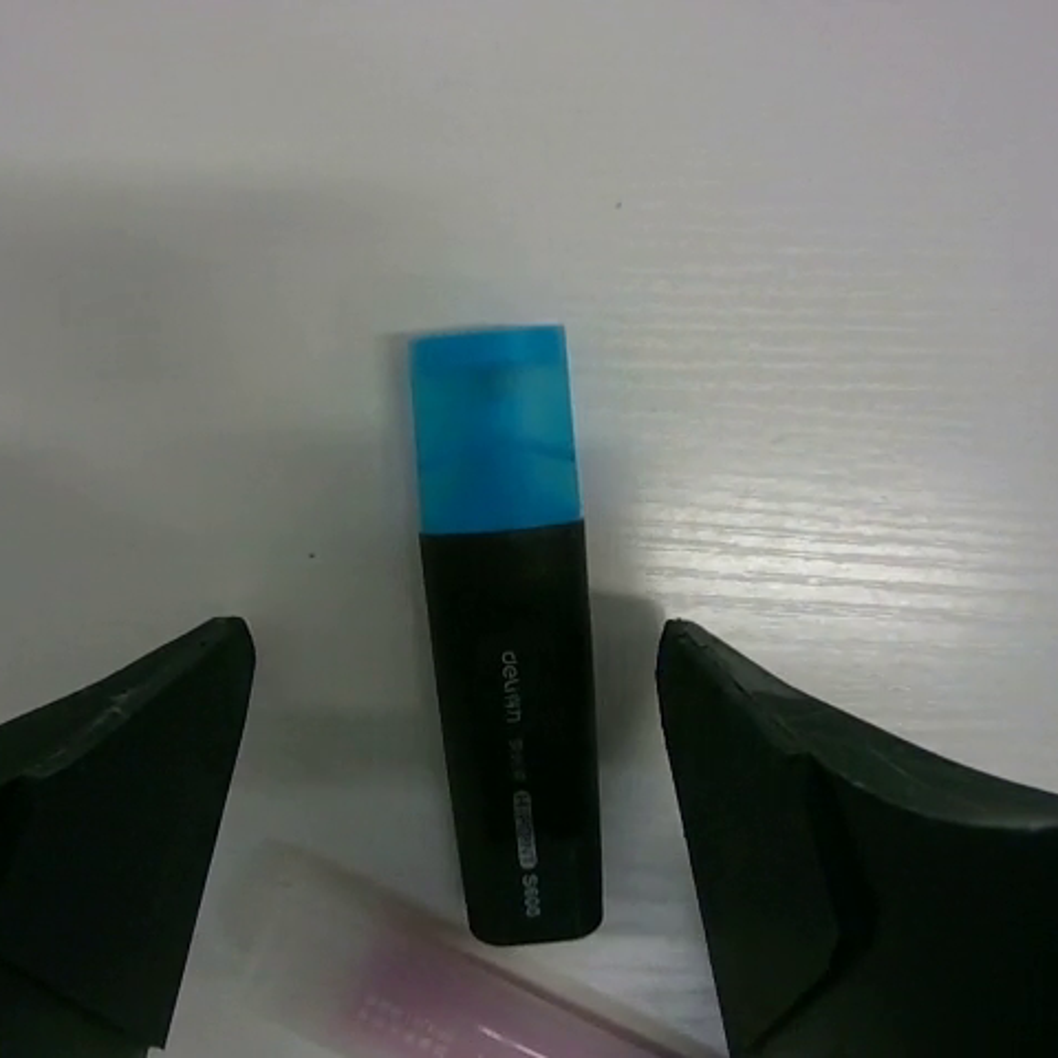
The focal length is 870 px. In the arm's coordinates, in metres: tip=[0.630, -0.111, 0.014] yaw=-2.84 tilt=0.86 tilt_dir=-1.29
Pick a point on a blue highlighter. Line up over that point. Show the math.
Blue highlighter: at (494, 435)
Spot straight below the gripper: (450, 635)
Gap right in the picture ≈ 0.008 m
Gap up in the picture ≈ 0.034 m
Picture right, in the arm's axes = (cos(yaw), sin(yaw)) = (cos(-2.84), sin(-2.84)) = (-0.955, -0.297)
Picture up, in the arm's axes = (-sin(yaw), cos(yaw)) = (0.297, -0.955)
Move = gap right * picture right + gap up * picture up = 0.008 * (-0.955, -0.297) + 0.034 * (0.297, -0.955) = (0.002, -0.035) m
Goal = tip + move = (0.630, -0.111) + (0.002, -0.035) = (0.632, -0.146) m
Distance to move = sqrt(0.002^2 + (-0.035)^2) = 0.035 m
Lined up to begin with (within 0.02 m)? 0.035 >= 0.02, so no
